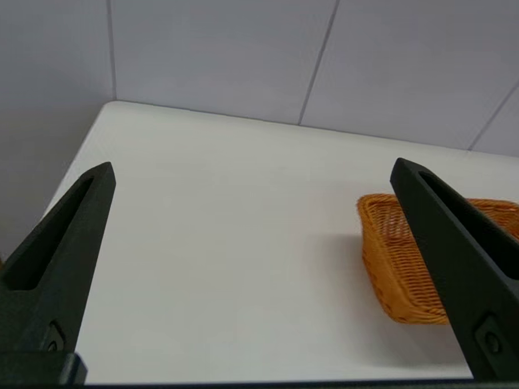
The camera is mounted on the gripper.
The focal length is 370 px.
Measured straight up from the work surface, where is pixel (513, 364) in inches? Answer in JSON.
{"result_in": 14.4}

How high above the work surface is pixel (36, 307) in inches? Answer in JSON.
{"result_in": 14.3}

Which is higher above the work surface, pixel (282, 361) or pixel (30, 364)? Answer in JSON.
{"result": "pixel (30, 364)"}

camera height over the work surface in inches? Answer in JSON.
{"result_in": 16.9}

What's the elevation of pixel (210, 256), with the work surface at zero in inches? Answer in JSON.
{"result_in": 0.0}

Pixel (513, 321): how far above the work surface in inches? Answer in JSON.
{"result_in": 14.6}

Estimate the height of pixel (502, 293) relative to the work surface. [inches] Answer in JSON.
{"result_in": 14.7}

